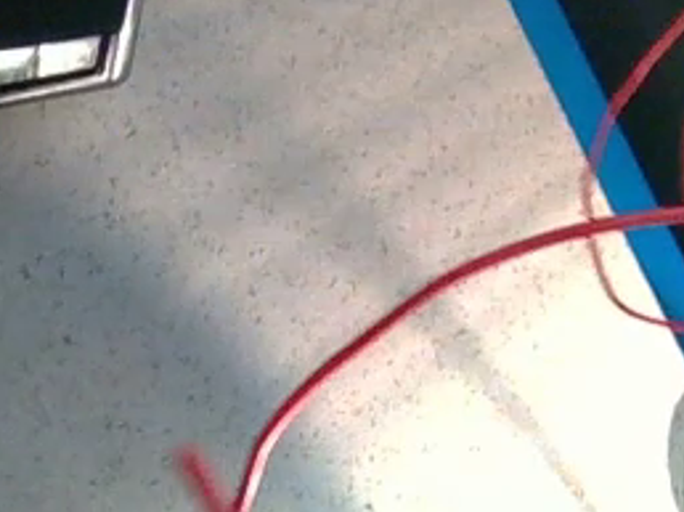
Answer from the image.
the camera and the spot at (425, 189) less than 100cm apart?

yes

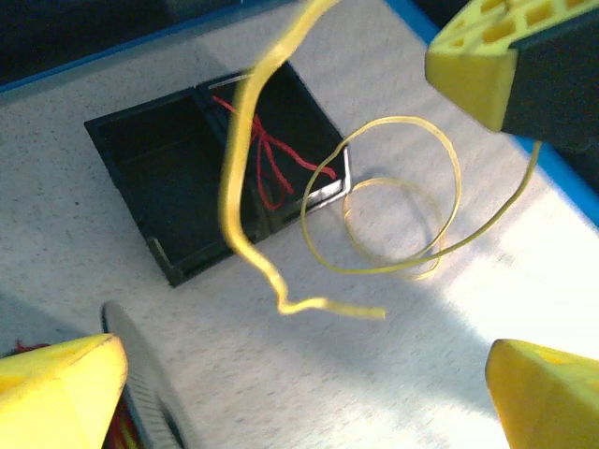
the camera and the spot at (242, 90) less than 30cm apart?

no

